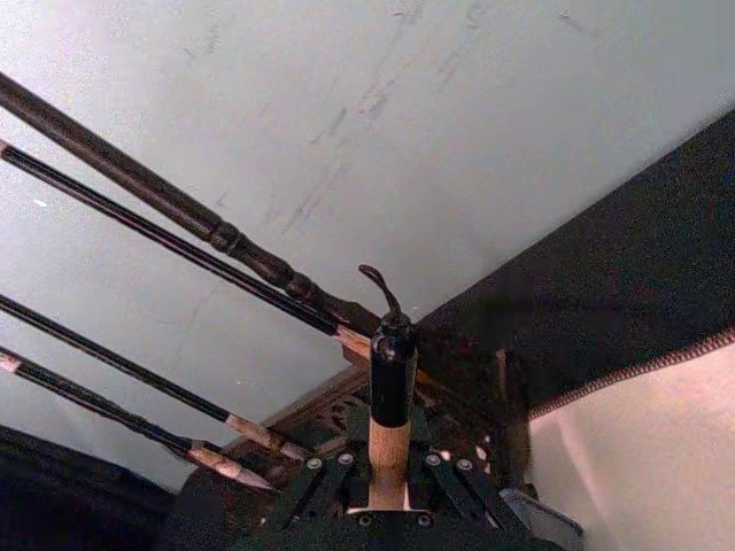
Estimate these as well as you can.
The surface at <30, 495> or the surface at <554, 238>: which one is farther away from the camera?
surface at <30, 495>
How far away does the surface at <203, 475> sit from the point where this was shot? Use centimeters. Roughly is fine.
78
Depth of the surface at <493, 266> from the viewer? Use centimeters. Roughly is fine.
39
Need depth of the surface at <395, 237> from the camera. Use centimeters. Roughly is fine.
39
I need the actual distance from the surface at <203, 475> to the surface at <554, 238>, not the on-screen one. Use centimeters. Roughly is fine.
71
